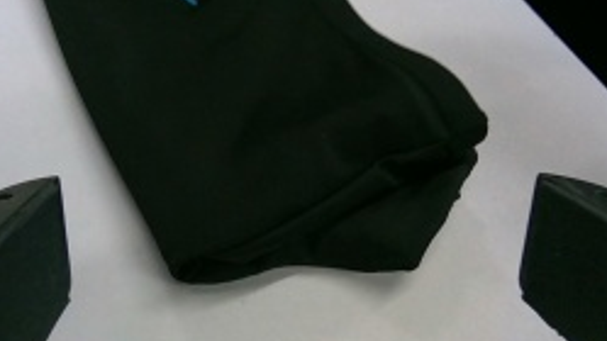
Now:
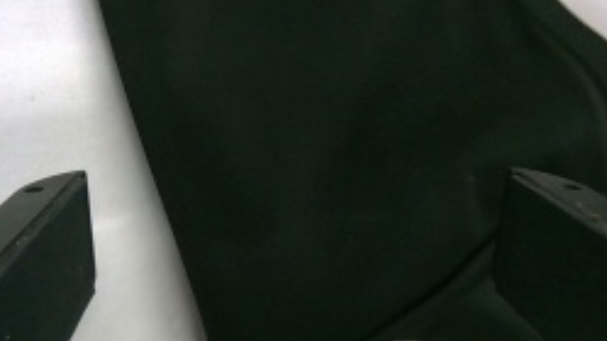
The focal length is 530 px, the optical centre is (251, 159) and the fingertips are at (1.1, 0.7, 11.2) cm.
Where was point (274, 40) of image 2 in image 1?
[186, 82]
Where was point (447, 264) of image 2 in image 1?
[320, 189]
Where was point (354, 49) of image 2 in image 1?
[242, 81]
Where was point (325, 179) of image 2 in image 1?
[228, 152]
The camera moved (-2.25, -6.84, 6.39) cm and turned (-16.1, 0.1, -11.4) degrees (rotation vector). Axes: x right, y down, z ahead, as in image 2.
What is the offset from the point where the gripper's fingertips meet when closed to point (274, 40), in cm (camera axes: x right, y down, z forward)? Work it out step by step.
In image 1: (186, 82)
Lens distortion: small
Without the rotation = (186, 82) rotated by (16.1, -0.1, 11.4) degrees = (213, -93)
Shift in y = -93 - 40 = -133 px
Pixels from centre = -93 - 159 = -252 px
Depth = (focal length * move down - pixels from centre * move ahead) / shift = (530 * (-6.84) - (-252) * 6.39) / (-133) = (-3625.2 - (-1610.28)) / (-133) = -2014.92 / (-133) = 15.1 cm
Right of the camera = (x - centre x) * depth / focal length = (274 - 251) * 15.1 / 530 = 0.7 cm
Down from the camera = (y - centre y) * depth / focal length = (40 - 159) * 15.1 / 530 = -3.4 cm
From the fingertips = (right, down, depth) - fingertips = (0.7, -3.4, 15.1) - (1.1, 0.7, 11.2) = (-0.4, -4.1, 3.9) cm
Between the fingers? no
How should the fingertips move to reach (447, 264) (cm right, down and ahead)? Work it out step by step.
In image 1: (320, 189)
Lens distortion: small
Without the rotation = (320, 189) rotated by (16.1, -0.1, 11.4) degrees = (328, 52)
Shift in y = 52 - 264 = -212 px
Pixels from centre = 52 - 159 = -107 px
Depth = (focal length * move down - pixels from centre * move ahead) / shift = (530 * (-6.84) - (-107) * 6.39) / (-212) = (-3625.2 - (-683.73)) / (-212) = -2941.47 / (-212) = 13.9 cm
Right of the camera = (x - centre x) * depth / focal length = (447 - 251) * 13.9 / 530 = 5.1 cm
Down from the camera = (y - centre y) * depth / focal length = (264 - 159) * 13.9 / 530 = 2.8 cm
From the fingertips = (right, down, depth) - fingertips = (5.1, 2.8, 13.9) - (1.1, 0.7, 11.2) = (4.0, 2.1, 2.7) cm
Between the fingers? no
